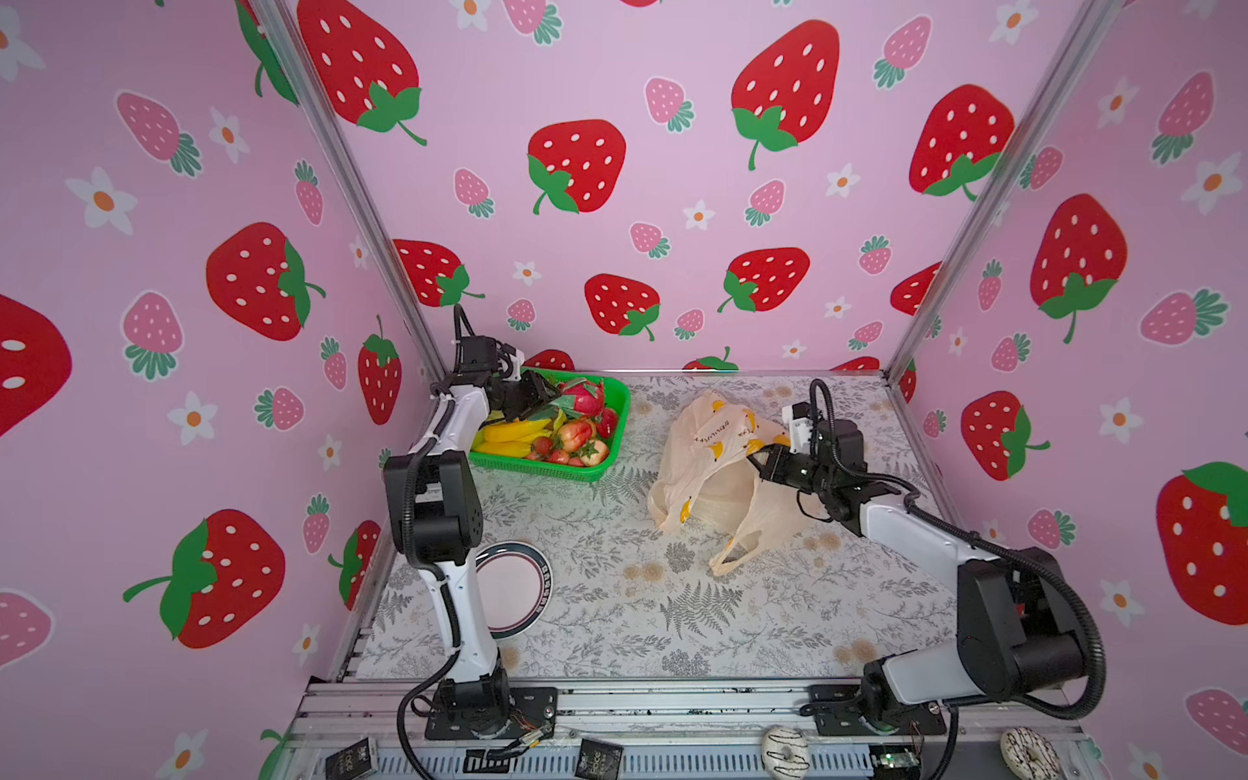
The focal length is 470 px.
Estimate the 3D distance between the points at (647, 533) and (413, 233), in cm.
78.3
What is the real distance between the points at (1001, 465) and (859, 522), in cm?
46.9
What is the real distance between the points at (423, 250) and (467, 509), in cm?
68.6
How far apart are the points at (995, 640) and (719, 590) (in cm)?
49.3
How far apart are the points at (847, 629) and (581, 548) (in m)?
0.508
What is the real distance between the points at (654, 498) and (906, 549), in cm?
44.1
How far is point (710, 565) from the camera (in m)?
0.852
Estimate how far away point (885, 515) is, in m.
0.608
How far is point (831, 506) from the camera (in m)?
0.690
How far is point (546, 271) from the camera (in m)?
1.056
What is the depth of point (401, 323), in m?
1.100
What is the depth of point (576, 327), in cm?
118.8
